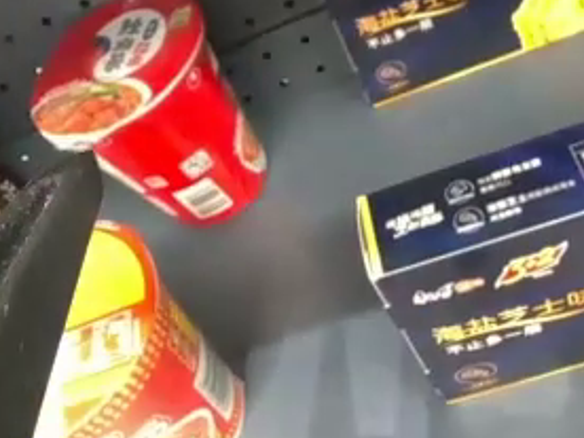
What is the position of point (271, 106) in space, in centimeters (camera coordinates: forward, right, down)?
(44.2, -1.2, -7.2)

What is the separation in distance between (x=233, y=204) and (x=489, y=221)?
205 mm

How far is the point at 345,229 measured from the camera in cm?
36.7

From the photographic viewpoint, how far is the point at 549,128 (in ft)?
1.161

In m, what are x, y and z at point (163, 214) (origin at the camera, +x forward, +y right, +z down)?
(0.426, -0.078, -0.003)

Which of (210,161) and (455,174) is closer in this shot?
(455,174)

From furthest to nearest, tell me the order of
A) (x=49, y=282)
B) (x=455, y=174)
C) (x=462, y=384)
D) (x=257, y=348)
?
1. (x=257, y=348)
2. (x=462, y=384)
3. (x=455, y=174)
4. (x=49, y=282)

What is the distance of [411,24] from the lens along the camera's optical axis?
364 mm

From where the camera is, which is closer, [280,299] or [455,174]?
[455,174]

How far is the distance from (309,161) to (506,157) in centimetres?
19.2

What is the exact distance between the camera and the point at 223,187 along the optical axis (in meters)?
0.381

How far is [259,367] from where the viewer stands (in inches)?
13.41

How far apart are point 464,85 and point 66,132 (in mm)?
219

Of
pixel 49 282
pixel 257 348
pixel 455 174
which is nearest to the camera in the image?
pixel 49 282

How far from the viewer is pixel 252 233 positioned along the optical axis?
1.285 feet

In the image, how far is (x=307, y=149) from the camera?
411 millimetres

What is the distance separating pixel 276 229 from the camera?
1.266 feet

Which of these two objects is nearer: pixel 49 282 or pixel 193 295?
pixel 49 282

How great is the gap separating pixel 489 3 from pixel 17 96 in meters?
0.276

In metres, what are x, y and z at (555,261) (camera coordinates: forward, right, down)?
(0.218, 0.085, 0.013)

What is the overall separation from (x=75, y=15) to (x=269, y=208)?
150mm

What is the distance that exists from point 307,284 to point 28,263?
0.881 ft

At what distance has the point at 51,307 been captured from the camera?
10.1cm
